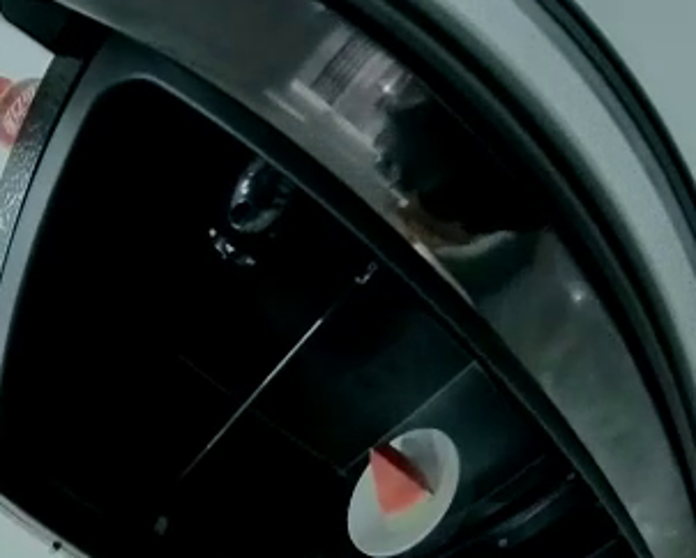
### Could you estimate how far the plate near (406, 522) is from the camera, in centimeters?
It's 28.6 cm away.

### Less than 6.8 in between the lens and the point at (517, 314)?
yes

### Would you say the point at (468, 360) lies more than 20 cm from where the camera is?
yes

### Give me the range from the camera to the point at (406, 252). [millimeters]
Around 132 mm.

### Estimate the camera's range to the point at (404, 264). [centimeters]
13.6 cm or so.

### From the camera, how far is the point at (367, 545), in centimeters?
Estimated at 29.3 cm.

